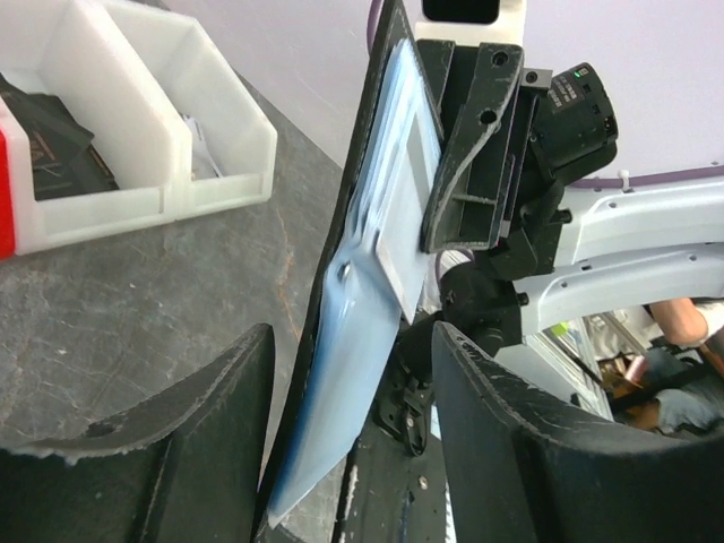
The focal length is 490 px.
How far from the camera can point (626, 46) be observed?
596 millimetres

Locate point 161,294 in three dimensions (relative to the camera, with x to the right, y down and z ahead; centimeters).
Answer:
(-15.1, 1.7, 36.4)

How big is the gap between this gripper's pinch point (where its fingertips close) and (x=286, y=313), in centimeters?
31.0

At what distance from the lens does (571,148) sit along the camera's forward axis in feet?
1.04

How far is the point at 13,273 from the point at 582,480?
34.2 centimetres

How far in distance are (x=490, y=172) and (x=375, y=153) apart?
0.13 meters

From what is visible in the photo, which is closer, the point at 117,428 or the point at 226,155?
the point at 117,428

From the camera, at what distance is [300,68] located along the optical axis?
0.66 metres

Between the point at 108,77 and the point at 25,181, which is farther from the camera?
the point at 108,77

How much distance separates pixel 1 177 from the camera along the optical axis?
0.26m

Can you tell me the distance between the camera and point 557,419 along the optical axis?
0.251ft

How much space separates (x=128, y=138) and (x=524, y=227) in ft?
0.99

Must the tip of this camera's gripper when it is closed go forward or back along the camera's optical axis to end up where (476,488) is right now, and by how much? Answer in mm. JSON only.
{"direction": "back", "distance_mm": 62}

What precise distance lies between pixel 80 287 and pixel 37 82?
18.8cm

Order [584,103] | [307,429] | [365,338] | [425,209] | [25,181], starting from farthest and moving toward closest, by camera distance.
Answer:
[584,103]
[25,181]
[425,209]
[365,338]
[307,429]

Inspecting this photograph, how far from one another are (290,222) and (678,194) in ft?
1.18

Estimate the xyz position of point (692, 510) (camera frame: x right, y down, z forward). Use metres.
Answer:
(0.025, 0.018, 0.037)

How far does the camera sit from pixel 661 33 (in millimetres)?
583

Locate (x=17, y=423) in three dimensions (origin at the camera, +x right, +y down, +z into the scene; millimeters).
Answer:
(-182, 81, 255)

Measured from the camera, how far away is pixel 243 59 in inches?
25.95

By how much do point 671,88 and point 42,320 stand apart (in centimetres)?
71.8

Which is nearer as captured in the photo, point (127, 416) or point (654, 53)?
point (127, 416)

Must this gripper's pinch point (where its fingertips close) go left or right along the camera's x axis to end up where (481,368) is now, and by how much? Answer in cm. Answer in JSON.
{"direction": "right", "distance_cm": 2.8}

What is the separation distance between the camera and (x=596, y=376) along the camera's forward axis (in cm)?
100.4

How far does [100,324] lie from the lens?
317 millimetres

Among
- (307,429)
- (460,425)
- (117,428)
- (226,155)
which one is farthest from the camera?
(226,155)

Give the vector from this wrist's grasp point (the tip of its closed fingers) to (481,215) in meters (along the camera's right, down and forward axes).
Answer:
(0.065, -0.048, 0.104)
